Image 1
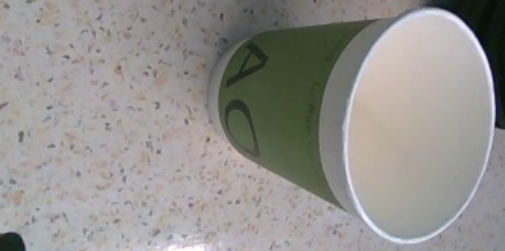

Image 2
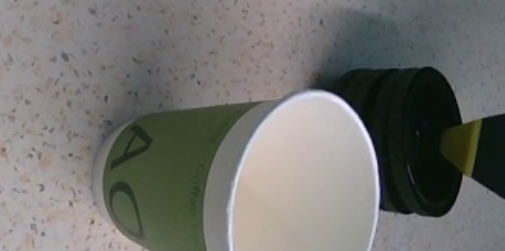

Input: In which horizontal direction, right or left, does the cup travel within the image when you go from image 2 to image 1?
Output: right
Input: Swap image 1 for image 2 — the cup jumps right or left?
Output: left
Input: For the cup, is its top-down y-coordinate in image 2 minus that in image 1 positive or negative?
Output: positive
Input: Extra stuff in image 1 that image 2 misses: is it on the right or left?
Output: left
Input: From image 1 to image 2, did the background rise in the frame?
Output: no
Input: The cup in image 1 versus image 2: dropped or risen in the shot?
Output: risen
